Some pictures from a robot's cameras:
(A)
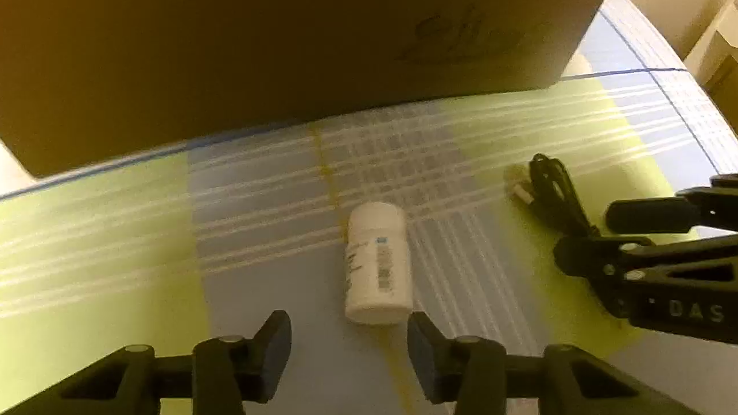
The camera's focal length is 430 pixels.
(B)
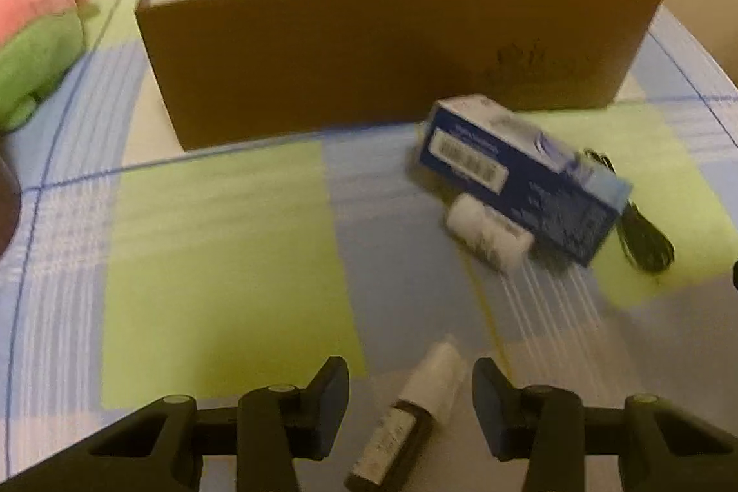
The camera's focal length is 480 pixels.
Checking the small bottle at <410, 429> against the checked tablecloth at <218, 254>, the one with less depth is the small bottle.
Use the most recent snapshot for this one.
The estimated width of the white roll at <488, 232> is 2.8 centimeters.
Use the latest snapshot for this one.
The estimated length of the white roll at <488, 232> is 5.2 centimeters.
